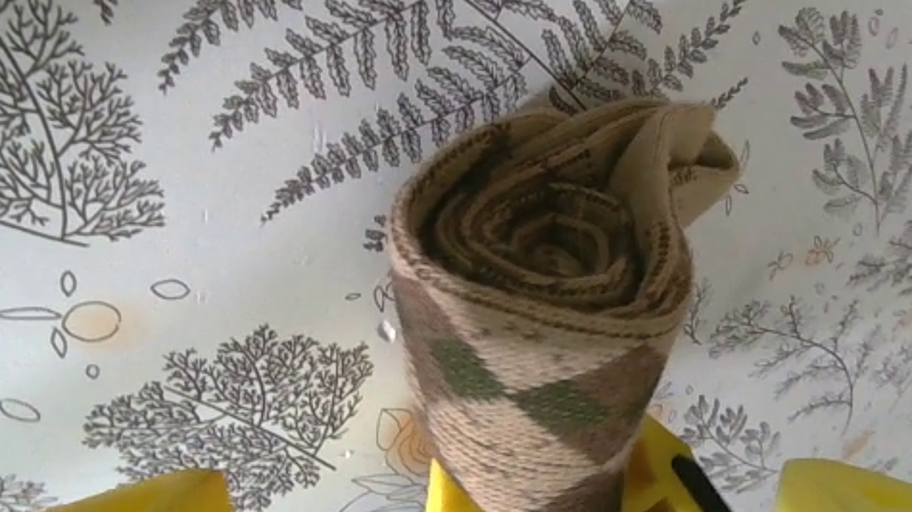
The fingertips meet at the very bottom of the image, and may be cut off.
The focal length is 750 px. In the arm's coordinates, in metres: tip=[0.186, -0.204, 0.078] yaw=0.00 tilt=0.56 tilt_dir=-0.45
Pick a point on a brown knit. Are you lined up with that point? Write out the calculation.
Brown knit: pixel (542, 265)
Going straight down, the gripper lands at: (323, 218)
Offset right in the image: about 0.027 m
Offset up in the image: about 0.001 m
Image right, in the arm's axes = (cos(yaw), sin(yaw)) = (cos(0.00), sin(0.00)) = (1.000, 0.000)
Image up, in the arm's axes = (-sin(yaw), cos(yaw)) = (0.000, 1.000)
Move = offset right * image right + offset up * image up = 0.027 * (1.000, 0.000) + 0.001 * (0.000, 1.000) = (0.027, 0.001) m
Target = tip + move = (0.186, -0.204) + (0.027, 0.001) = (0.213, -0.203) m
Length of the move = sqrt(0.027^2 + 0.001^2) = 0.027 m
Lined up (within 0.02 m)? 0.027 >= 0.02, so no
